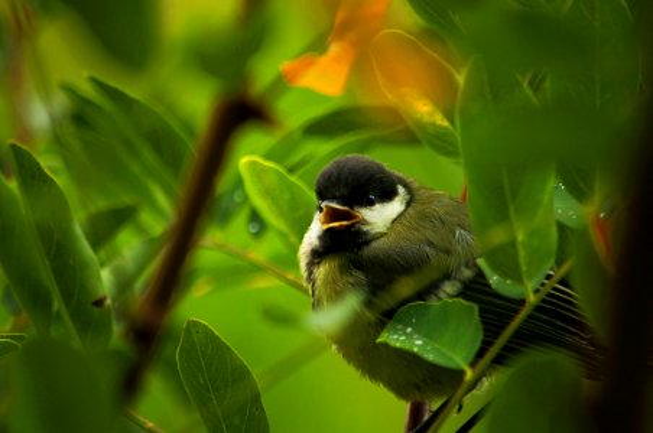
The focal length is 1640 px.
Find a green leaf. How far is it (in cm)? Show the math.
Position in the image: (507, 184)
Edge pixels: (478, 62), (530, 290)
Size in the image = sqrt((530 - 478)^2 + (290 - 62)^2) = 234 px
Physical size ≈ 5.5 cm
Distance = focal length * physical size / size in the image = 1640 * 5.5 / 234 = 38.5 cm
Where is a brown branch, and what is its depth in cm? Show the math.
Position in the image: (185, 230)
Edge pixels: (124, 394), (240, 94)
Size in the image = sqrt((240 - 124)^2 + (394 - 94)^2) = 322 px
Physical size ≈ 7.2 cm
Distance = focal length * physical size / size in the image = 1640 * 7.2 / 322 = 36.7 cm
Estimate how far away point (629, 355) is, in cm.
30.1
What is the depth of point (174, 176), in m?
0.507
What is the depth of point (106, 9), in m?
0.309
